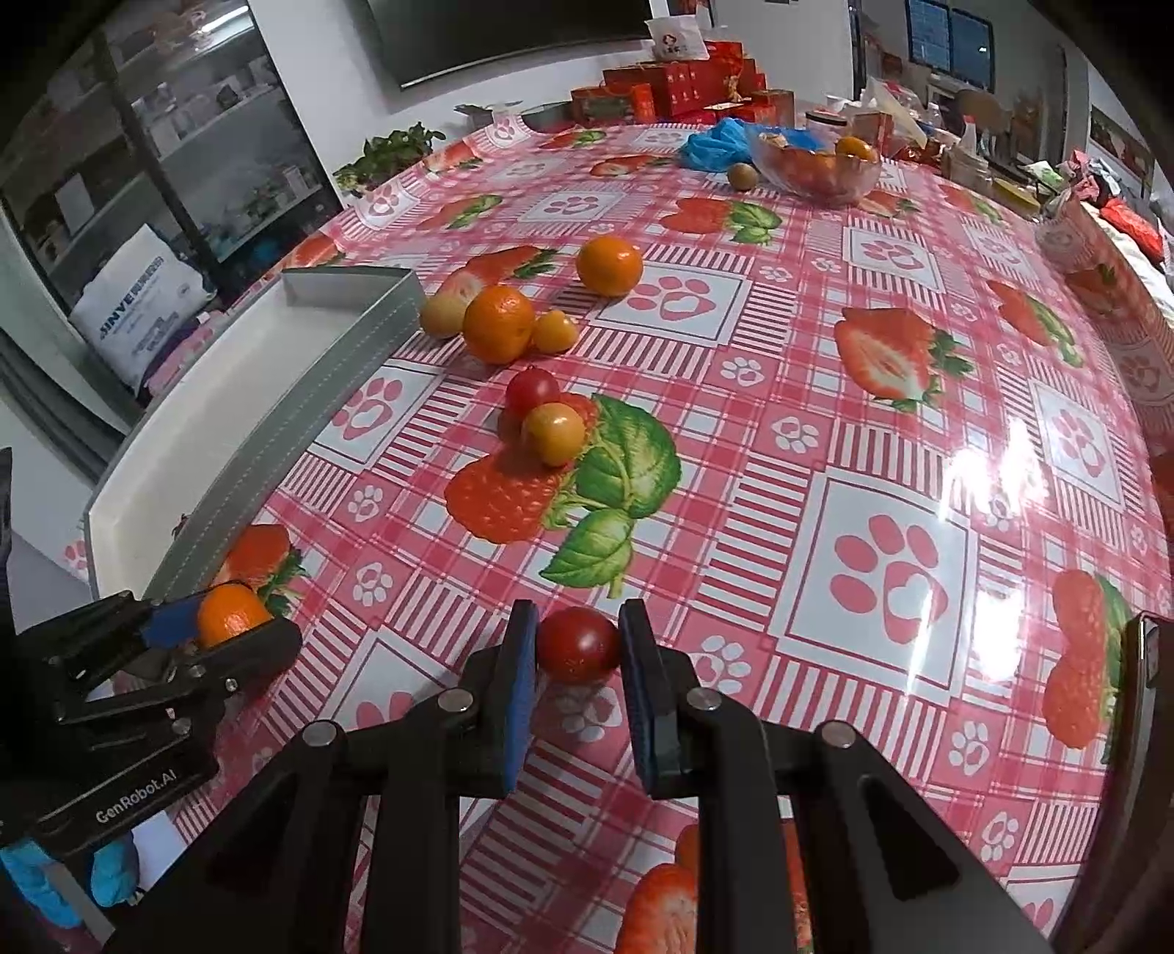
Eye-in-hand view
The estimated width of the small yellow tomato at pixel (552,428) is 2.1 centimetres.
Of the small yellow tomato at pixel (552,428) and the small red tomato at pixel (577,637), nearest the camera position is the small red tomato.
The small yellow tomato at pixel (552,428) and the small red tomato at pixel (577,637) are 8.0 centimetres apart.
